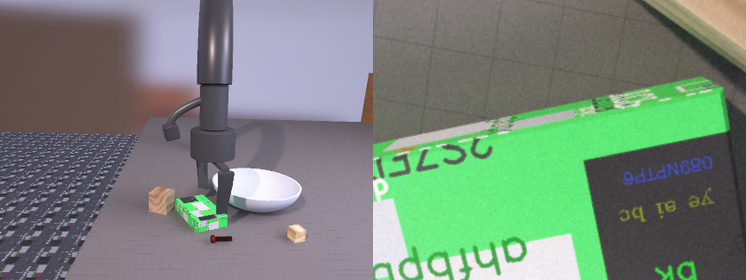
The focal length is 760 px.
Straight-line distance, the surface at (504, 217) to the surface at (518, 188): 0.6 cm.
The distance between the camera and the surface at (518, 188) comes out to 12.5 cm.
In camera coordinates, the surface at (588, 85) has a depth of 14.4 cm.
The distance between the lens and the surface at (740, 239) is 12.6 cm.
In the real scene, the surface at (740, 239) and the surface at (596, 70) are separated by 4.1 cm, point to point.
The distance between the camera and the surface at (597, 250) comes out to 12.7 cm.
